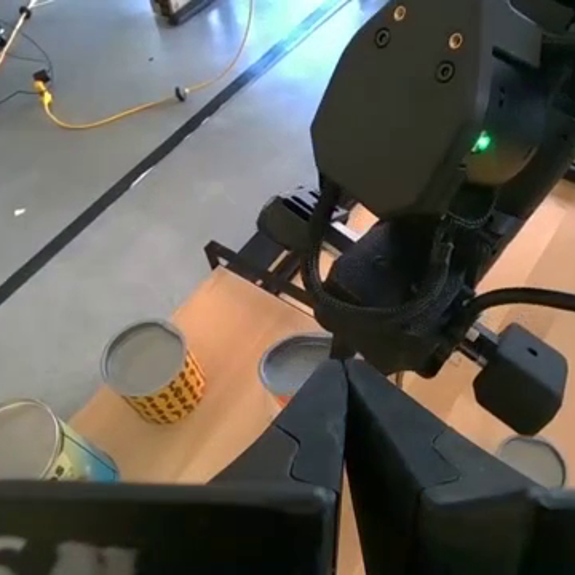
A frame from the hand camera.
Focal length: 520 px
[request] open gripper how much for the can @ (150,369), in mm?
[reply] 59
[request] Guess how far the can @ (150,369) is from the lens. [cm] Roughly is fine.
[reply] 38
